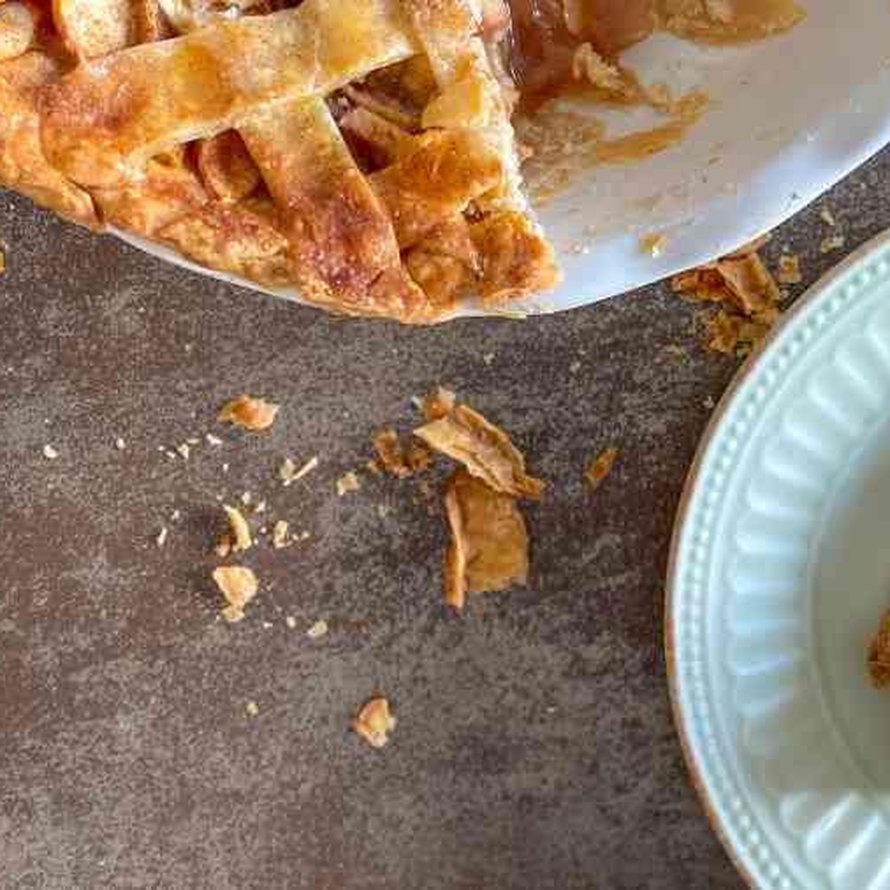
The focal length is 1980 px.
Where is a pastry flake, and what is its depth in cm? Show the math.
Position in the image: (482, 539)
Endpoints: (472, 474), (488, 591)
Apparent size = √((488 − 472)² + (591 − 474)²) = 118 px
Real size ≈ 2.7 cm
Distance from the camera = focal length × real size ÷ apparent size = 1980 × 2.7 ÷ 118 = 45.3 cm
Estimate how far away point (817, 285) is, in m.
0.44
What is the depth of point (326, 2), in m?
0.36
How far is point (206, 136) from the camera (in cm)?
35.9
